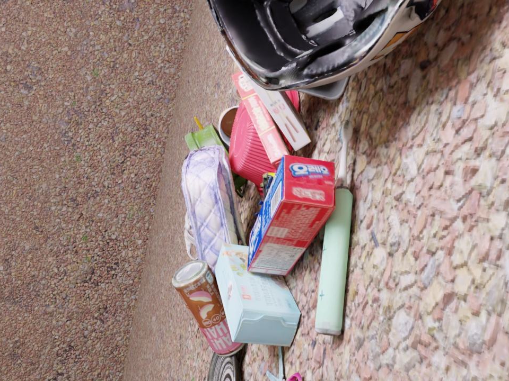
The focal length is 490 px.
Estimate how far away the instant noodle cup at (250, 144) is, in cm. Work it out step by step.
Opposite edges: (296, 92), (256, 190)
Physical size ≈ 16.9 cm
Apparent size = sqrt((296 - 256)^2 + (190 - 92)^2) = 106 px
Depth = focal length * physical size / apparent size = 490 * 16.9 / 106 = 78.1 cm
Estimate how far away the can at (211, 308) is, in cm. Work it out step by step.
Opposite edges: (184, 264), (237, 352)
Physical size ≈ 15.3 cm
Apparent size = sqrt((237 - 184)^2 + (352 - 264)^2) = 103 px
Depth = focal length * physical size / apparent size = 490 * 15.3 / 103 = 72.8 cm
